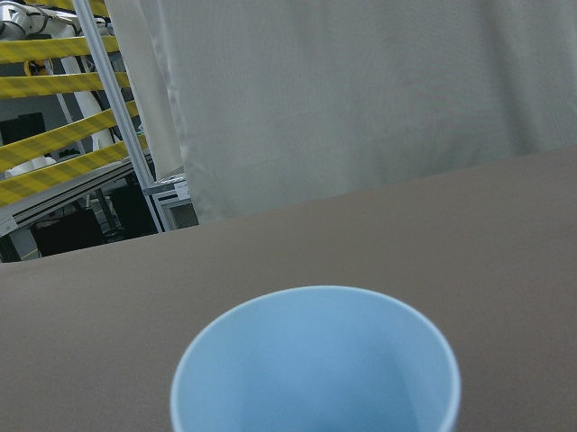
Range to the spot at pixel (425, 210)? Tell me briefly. The spot at pixel (425, 210) sits about 42.2 cm away.
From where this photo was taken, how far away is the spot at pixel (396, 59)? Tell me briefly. The depth is 103.5 cm.
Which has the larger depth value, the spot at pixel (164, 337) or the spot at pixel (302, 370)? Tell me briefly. The spot at pixel (164, 337) is deeper.
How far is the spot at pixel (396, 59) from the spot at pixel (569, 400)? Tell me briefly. It comes to 99.0 cm.
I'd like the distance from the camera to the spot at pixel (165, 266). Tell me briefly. It's about 46.7 cm away.
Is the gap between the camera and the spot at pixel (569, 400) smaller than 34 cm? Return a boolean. true
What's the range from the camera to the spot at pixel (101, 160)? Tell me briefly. Approximately 217.6 cm.
